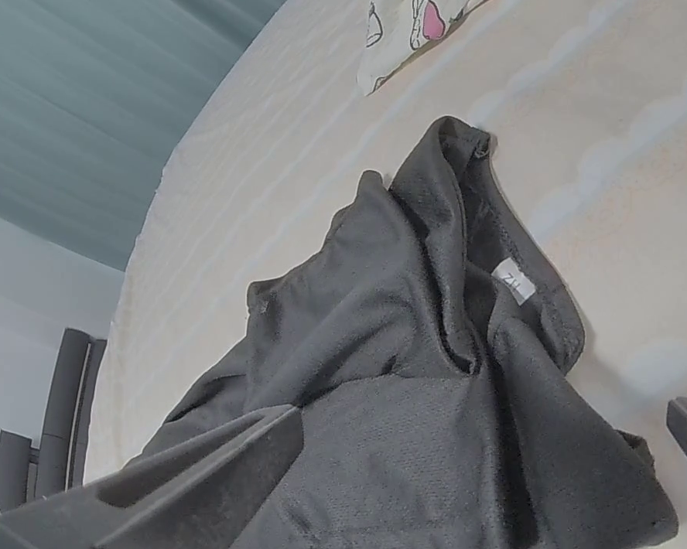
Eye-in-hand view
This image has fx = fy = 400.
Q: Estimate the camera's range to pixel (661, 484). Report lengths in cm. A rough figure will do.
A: 8 cm
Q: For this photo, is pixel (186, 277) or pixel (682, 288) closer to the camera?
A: pixel (682, 288)
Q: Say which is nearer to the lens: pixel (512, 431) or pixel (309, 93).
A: pixel (512, 431)
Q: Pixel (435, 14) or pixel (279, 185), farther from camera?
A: pixel (279, 185)
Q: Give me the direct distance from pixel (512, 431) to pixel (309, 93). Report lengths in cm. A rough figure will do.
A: 43 cm
